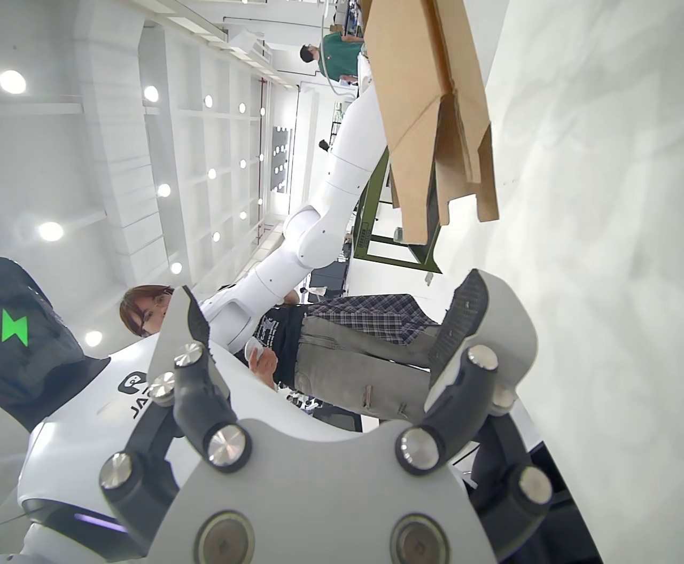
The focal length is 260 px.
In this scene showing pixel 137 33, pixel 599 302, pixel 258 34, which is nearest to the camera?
pixel 599 302

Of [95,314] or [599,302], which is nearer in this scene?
[599,302]

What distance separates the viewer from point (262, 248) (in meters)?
7.464

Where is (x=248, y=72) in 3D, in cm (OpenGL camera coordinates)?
(-203.0, 477.4, -602.6)

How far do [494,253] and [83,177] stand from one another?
5042 mm

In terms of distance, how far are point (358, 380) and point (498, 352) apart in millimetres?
808

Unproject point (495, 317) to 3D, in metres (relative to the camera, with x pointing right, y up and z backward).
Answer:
(0.054, -0.016, -0.082)

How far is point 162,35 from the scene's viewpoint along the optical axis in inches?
146.29

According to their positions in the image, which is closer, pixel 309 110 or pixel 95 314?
pixel 95 314

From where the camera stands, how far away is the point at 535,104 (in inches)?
14.45

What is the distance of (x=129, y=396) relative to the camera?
29.7 centimetres

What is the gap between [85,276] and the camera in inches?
145.55

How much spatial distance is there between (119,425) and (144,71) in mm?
5759

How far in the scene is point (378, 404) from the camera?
2.624ft

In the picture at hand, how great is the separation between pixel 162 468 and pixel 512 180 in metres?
0.533

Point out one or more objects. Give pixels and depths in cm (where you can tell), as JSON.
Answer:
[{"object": "person", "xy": [342, 343], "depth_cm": 86.9}, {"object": "carton", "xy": [428, 107]}]

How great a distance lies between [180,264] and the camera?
517.7cm

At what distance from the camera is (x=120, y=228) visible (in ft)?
12.842
